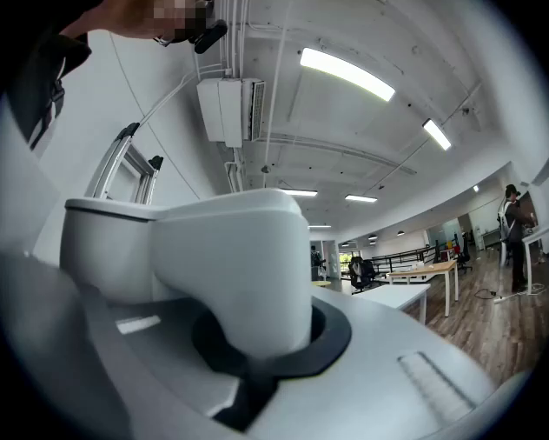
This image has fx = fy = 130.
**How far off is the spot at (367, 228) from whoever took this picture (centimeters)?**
roughly 473.1 centimeters

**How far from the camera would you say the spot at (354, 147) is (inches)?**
roughly 89.0 inches

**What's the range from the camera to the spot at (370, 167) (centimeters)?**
roughly 293.3 centimeters

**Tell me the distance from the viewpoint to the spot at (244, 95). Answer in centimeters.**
roughly 108.0 centimeters

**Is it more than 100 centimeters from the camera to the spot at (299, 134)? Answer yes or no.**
yes

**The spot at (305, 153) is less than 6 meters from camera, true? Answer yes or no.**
yes

